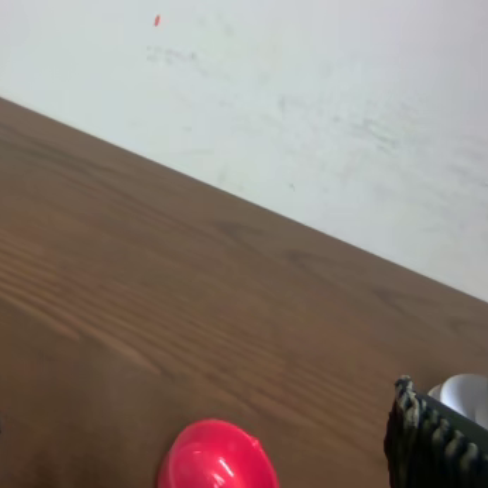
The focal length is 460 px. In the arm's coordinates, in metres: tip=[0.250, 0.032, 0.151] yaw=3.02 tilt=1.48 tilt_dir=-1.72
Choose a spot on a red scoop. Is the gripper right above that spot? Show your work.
Red scoop: at (217, 474)
Going straight down, the gripper lands: below the image
Error right in the image ≈ 0.067 m
Error up in the image ≈ 0.093 m
Image right, in the arm's axes = (cos(yaw), sin(yaw)) = (cos(3.02), sin(3.02)) = (-0.993, 0.121)
Image up, in the arm's axes = (-sin(yaw), cos(yaw)) = (-0.121, -0.993)
Move = error right × image right + error up × image up = 0.067 × (-0.993, 0.121) + 0.093 × (-0.121, -0.993) = (-0.078, -0.084) m
New position = tip + move = (0.250, 0.032) + (-0.078, -0.084) = (0.172, -0.052) m
Distance to move = √((-0.078)² + (-0.084)²) = 0.115 m
Lined up (within 0.02 m)? 0.115 ≥ 0.02, so no
